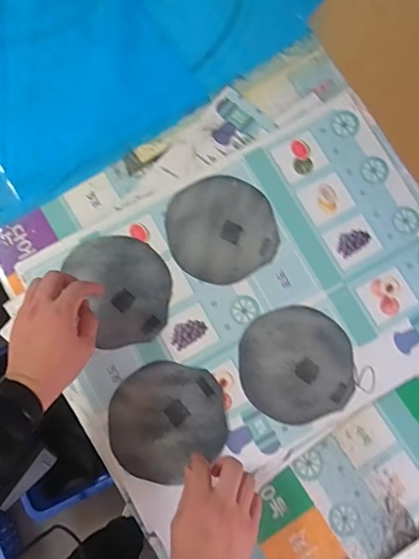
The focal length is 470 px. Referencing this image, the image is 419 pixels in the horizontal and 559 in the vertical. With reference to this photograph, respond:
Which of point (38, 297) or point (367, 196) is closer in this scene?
point (38, 297)

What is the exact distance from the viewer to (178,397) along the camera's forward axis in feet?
2.00

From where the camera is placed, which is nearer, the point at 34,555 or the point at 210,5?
the point at 210,5

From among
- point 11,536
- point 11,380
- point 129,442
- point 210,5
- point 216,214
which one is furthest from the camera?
point 11,536

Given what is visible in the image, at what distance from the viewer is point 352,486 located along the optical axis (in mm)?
608

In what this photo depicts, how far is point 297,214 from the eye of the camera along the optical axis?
67.1 centimetres

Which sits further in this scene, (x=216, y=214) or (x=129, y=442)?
(x=216, y=214)

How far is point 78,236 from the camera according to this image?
0.65m

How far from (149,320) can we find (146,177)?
0.675 feet

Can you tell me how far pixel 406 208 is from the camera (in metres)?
0.68

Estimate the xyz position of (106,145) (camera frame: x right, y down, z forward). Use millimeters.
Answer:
(-153, -197, 692)

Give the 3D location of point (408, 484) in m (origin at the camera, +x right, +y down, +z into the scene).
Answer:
(0.259, 0.266, 0.610)

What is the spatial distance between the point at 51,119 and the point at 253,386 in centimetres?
48.3

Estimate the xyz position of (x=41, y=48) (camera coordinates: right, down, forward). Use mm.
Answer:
(-252, -346, 705)

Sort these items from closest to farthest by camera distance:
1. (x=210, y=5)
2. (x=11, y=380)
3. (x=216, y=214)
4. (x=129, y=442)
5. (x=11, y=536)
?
(x=11, y=380)
(x=129, y=442)
(x=216, y=214)
(x=210, y=5)
(x=11, y=536)

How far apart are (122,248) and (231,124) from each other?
9.65 inches

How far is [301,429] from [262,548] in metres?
0.16

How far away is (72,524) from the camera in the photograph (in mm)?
1254

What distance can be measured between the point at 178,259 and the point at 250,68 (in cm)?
31.9

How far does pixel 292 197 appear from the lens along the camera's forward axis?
0.68 meters

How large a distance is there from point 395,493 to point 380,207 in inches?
15.18

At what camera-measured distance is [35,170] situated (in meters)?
0.68

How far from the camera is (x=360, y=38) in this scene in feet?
1.80
